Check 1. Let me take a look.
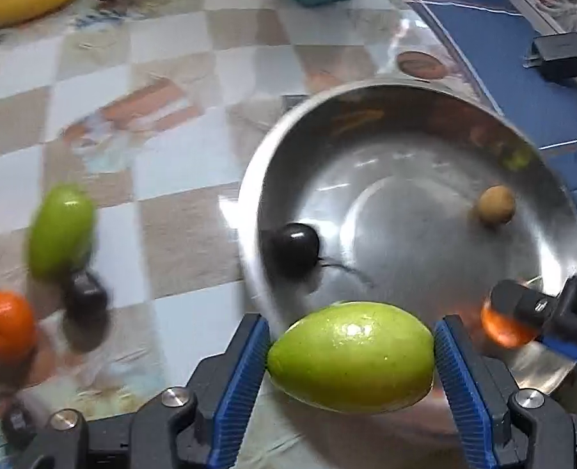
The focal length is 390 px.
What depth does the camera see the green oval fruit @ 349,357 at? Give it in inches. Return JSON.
{"answer_in": 4.2}

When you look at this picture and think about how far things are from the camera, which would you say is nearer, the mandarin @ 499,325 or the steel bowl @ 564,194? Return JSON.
{"answer": "mandarin"}

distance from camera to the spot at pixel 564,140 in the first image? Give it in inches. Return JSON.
{"answer_in": 12.1}

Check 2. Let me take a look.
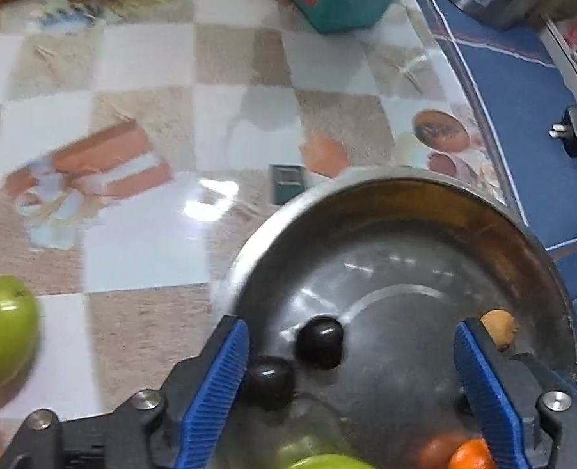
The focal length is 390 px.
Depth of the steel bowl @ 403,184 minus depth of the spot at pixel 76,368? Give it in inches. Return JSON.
{"answer_in": 1.8}

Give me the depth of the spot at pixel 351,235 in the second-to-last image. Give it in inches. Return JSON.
{"answer_in": 9.2}

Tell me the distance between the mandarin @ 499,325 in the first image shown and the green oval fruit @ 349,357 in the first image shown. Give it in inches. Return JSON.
{"answer_in": 4.6}

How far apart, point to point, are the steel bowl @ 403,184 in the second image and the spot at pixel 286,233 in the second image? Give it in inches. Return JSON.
{"answer_in": 3.0}

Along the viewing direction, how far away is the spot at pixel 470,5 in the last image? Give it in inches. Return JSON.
{"answer_in": 13.8}

